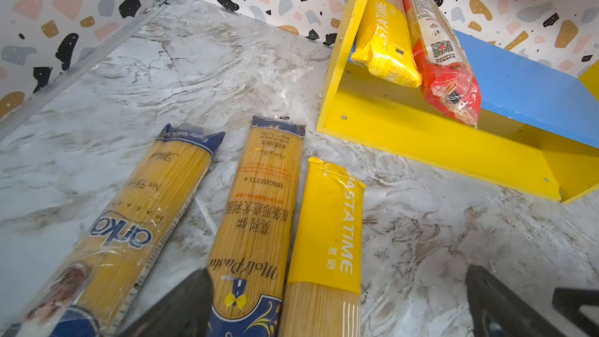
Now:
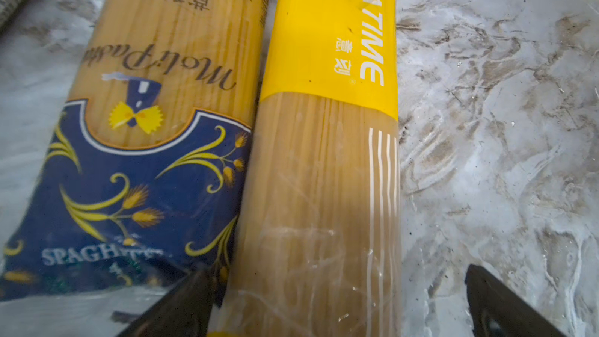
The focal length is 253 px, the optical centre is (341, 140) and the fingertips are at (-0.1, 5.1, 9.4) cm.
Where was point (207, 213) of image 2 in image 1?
out of view
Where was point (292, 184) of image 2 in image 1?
out of view
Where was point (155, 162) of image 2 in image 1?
[242, 325]
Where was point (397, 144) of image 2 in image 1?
[359, 307]
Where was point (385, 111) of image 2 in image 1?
[352, 290]
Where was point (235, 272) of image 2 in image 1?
out of view
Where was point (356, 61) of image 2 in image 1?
[338, 260]
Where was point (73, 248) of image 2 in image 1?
out of view
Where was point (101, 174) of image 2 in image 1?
[221, 332]
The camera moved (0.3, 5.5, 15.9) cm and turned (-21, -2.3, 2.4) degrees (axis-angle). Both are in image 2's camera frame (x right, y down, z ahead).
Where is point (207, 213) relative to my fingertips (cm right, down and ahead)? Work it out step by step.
Match in image 1: out of view, so can't triangulate
Depth ≈ 10.3 cm
Right of the camera ≈ -5.5 cm
Down from the camera ≈ 2.7 cm
From the fingertips = (right, down, depth) - fingertips = (-5.5, 2.7, 10.3) - (-0.1, 5.1, 9.4) = (-5.4, -2.4, 0.9) cm
Is that point where the fingertips would close? no
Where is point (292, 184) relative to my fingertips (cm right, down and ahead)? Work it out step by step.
Match in image 1: out of view, so can't triangulate
Depth ≈ 10.9 cm
Right of the camera ≈ -2.1 cm
Down from the camera ≈ 1.7 cm
From the fingertips = (right, down, depth) - fingertips = (-2.1, 1.7, 10.9) - (-0.1, 5.1, 9.4) = (-2.0, -3.4, 1.5) cm
Is that point where the fingertips would close? no
